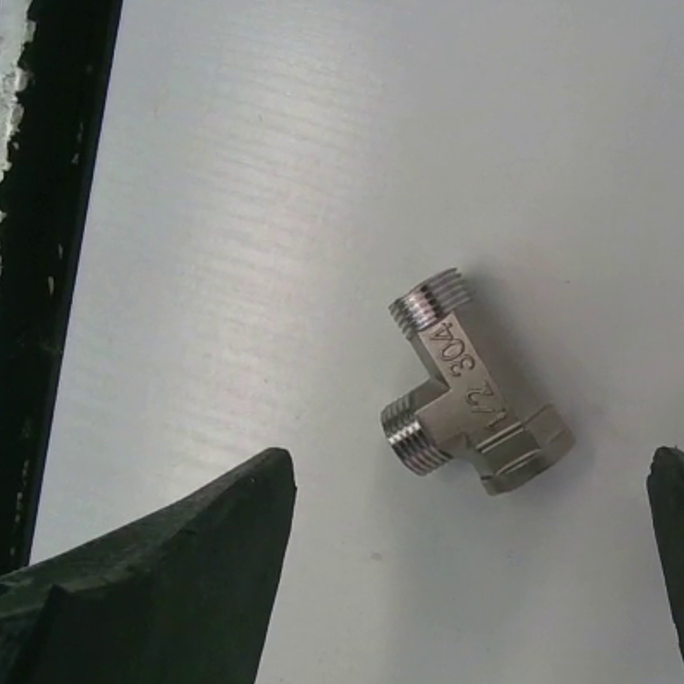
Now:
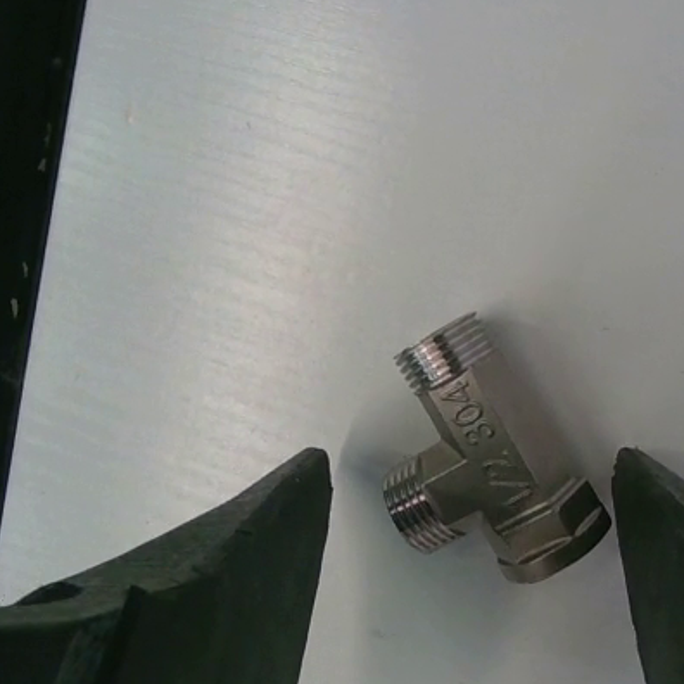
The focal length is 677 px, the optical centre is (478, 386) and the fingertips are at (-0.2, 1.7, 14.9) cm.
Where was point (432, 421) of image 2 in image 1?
[421, 360]
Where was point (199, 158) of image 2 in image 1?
[216, 146]
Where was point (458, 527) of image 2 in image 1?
[446, 449]
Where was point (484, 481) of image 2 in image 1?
[467, 407]
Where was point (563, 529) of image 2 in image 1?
[534, 443]
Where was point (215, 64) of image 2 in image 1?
[230, 66]
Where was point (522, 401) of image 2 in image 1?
[498, 338]
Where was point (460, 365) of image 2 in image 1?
[443, 309]
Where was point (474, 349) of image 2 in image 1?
[455, 297]
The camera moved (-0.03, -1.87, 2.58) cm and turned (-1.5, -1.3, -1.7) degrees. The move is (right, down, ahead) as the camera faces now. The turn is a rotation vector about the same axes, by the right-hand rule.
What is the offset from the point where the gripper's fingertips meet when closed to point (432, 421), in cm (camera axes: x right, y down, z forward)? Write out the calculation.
Same point in image 1: (421, 360)
Lens distortion: small
Without the rotation = (421, 360) rotated by (1.5, 1.3, 1.7) degrees = (437, 341)
Shift in y = 341 − 421 = -80 px
Pixels from centre = 341 − 386 = -45 px
Depth = (focal length × move down − pixels from centre × move ahead) ÷ shift = (677 × (-1.87) − (-45) × 2.58) ÷ (-80) = (-1265.99 − (-116.1)) ÷ (-80) = -1149.89 ÷ (-80) = 14.4 cm
Right of the camera = (x − centre x) × depth ÷ focal length = (432 − 478) × 14.4 ÷ 677 = -1.0 cm
Down from the camera = (y − centre y) × depth ÷ focal length = (421 − 386) × 14.4 ÷ 677 = 0.7 cm
Offset = (right, down, depth) − fingertips = (-1.0, 0.7, 14.4) − (-0.2, 1.7, 14.9) = (-0.8, -1.0, -0.5) cm
Would the fingertips close on that exact spot? maybe
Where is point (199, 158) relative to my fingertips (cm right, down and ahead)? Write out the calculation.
Same point in image 1: (216, 146)
Lens distortion: small
Without the rotation = (216, 146) rotated by (1.5, 1.3, 1.7) degrees = (239, 120)
Shift in x = 239 − 199 = 40 px
Pixels from centre = 239 − 478 = -239 px
Depth = (focal length × move right − pixels from centre × move ahead) ÷ shift = (677 × (-0.03) − (-239) × 2.58) ÷ 40 = (-20.31 − (-616.62)) ÷ 40 = 596.31 ÷ 40 = 14.9 cm
Right of the camera = (x − centre x) × depth ÷ focal length = (199 − 478) × 14.9 ÷ 677 = -6.1 cm
Down from the camera = (y − centre y) × depth ÷ focal length = (158 − 386) × 14.9 ÷ 677 = -5.0 cm
Offset = (right, down, depth) − fingertips = (-6.1, -5.0, 14.9) − (-0.2, 1.7, 14.9) = (-5.9, -6.7, 0.0) cm
Would the fingertips close on that exact spot? no
